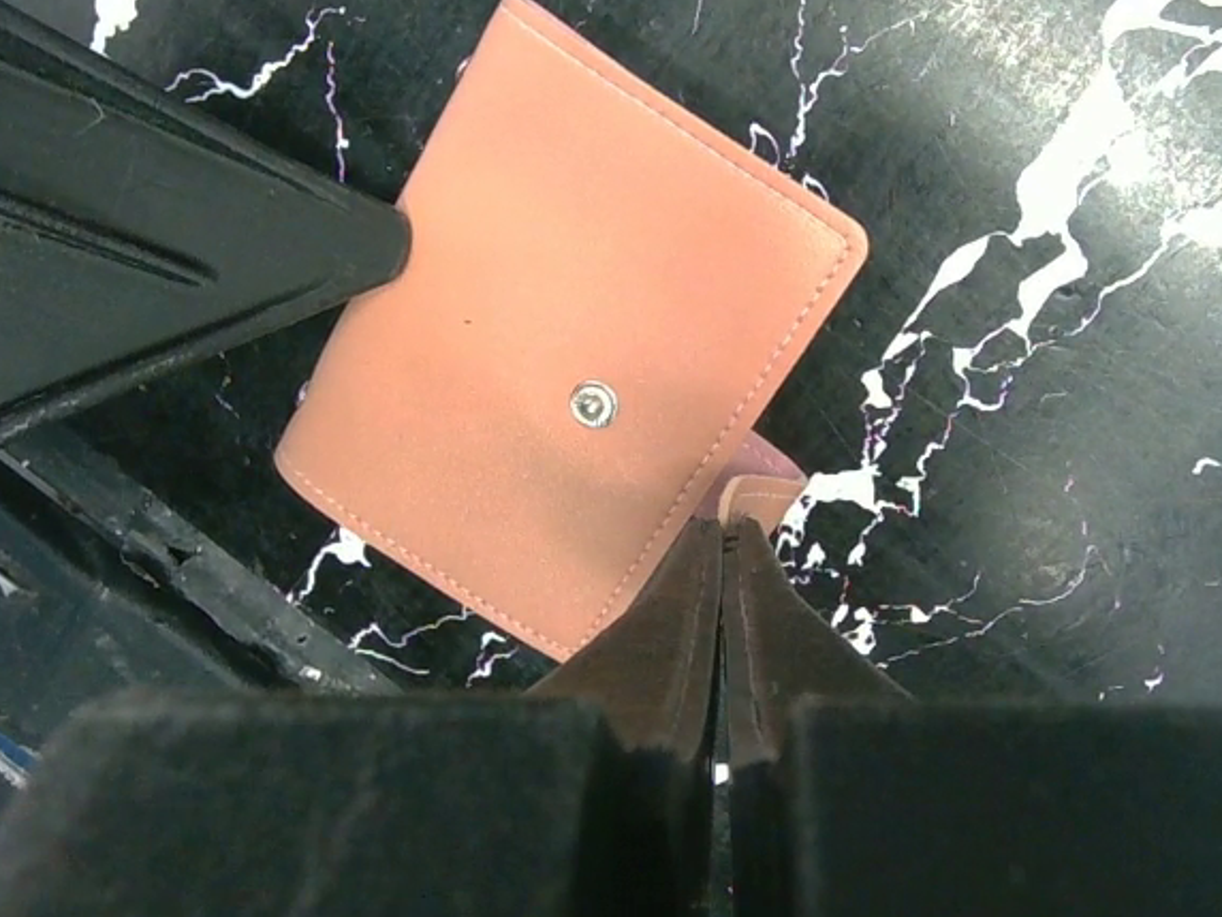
1. How far does the camera sit from the tan-pink leather folding card holder in centimetres? Digits only.
16.9
2. How wide must the gripper open to fit around the tan-pink leather folding card holder in centimetres? Digits only.
8.4
